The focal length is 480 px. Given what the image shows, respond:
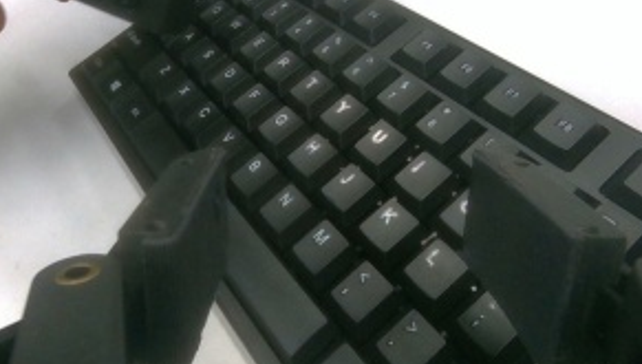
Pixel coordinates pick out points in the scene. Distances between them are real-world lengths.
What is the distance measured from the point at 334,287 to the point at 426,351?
0.030 m

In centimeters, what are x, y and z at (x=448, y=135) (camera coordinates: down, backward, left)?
(-1.5, -15.5, -4.1)

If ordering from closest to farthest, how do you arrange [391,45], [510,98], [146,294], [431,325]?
1. [146,294]
2. [431,325]
3. [510,98]
4. [391,45]

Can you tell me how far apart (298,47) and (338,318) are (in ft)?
0.364

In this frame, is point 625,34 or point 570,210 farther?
point 625,34

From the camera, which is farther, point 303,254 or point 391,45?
point 391,45

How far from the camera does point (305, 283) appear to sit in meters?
0.147

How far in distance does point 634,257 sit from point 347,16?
13.4 cm

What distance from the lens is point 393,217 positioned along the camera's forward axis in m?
0.146

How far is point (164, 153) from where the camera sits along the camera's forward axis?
0.609 feet

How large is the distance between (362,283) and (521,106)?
75 millimetres

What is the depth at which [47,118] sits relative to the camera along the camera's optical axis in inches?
9.47

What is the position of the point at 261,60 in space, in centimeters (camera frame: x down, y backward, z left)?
(-5.1, -19.8, 2.5)

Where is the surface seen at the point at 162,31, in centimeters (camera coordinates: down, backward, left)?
(-5.4, -16.7, 5.7)

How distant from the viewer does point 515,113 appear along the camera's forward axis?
153 millimetres

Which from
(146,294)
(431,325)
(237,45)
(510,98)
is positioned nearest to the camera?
(146,294)

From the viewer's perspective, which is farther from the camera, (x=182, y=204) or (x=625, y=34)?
(x=625, y=34)

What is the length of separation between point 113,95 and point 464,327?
6.80 inches

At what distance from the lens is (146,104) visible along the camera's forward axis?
201 millimetres

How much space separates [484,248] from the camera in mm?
93

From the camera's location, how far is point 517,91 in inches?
6.18

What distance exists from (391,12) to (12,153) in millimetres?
195

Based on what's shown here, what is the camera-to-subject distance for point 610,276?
0.070 metres
